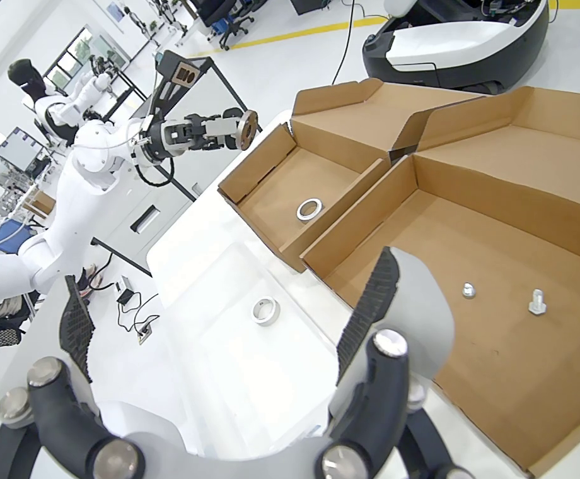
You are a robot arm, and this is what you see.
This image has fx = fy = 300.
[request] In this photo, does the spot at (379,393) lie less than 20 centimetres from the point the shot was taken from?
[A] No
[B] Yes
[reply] B
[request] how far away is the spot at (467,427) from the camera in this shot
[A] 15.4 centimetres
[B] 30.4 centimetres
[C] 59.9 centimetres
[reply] B
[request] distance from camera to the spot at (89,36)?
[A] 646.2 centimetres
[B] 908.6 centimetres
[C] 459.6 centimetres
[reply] C
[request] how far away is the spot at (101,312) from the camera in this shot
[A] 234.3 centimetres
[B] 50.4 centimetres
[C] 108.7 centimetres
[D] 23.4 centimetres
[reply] A
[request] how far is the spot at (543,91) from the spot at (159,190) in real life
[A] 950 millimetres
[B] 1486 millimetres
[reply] A
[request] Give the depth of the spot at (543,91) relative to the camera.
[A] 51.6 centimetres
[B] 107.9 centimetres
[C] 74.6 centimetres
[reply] A
